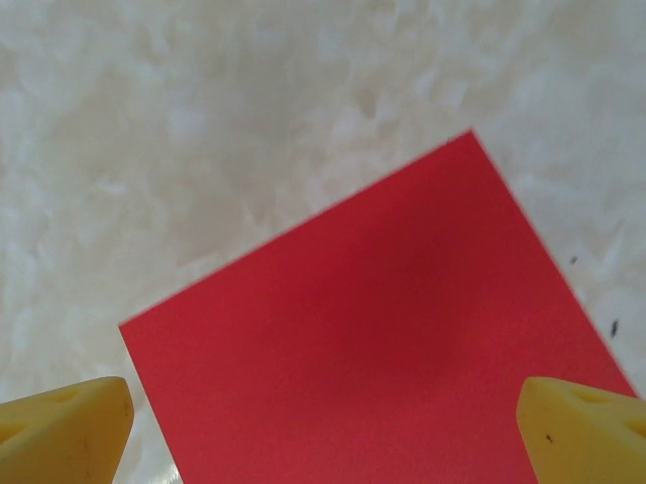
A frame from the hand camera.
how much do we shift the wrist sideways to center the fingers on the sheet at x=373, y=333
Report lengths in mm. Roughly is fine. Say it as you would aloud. Right: twenty-two millimetres
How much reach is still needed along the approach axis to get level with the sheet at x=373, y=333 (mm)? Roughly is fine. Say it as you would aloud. Seventy millimetres
